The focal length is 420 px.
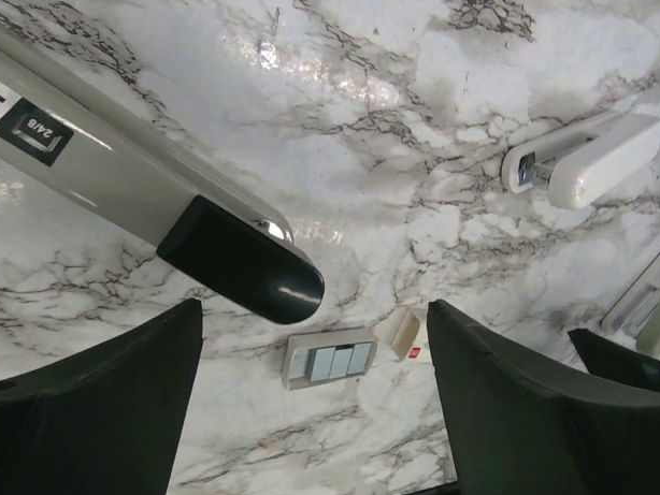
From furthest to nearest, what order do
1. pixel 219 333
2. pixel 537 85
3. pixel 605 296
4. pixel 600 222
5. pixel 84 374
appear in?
pixel 605 296 → pixel 600 222 → pixel 537 85 → pixel 219 333 → pixel 84 374

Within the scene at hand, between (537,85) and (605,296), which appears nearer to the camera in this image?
(537,85)

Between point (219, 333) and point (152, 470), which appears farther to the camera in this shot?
point (219, 333)

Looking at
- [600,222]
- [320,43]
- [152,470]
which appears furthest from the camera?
[600,222]

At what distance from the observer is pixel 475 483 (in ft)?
0.324

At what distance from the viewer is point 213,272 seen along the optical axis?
144mm

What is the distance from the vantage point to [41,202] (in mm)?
161

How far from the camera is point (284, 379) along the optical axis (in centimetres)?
24.7

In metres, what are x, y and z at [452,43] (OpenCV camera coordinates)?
(0.062, -0.103, 0.212)

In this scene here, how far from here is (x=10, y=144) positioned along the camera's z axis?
0.117 metres

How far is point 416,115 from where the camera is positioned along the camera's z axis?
220mm

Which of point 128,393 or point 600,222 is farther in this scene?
point 600,222

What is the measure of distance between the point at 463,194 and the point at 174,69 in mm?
176

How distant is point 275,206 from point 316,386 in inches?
4.53

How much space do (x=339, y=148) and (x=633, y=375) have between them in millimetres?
298

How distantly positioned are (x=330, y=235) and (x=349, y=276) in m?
0.032

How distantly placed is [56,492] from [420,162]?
211 millimetres

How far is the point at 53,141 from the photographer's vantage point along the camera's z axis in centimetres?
12.0

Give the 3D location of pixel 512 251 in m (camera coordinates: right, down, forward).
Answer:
(0.134, 0.003, 0.306)

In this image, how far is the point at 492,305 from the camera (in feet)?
1.064

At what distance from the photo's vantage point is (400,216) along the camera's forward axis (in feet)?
0.801

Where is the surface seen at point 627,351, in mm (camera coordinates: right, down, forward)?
(231, 81, 321)

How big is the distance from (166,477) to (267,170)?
130 millimetres
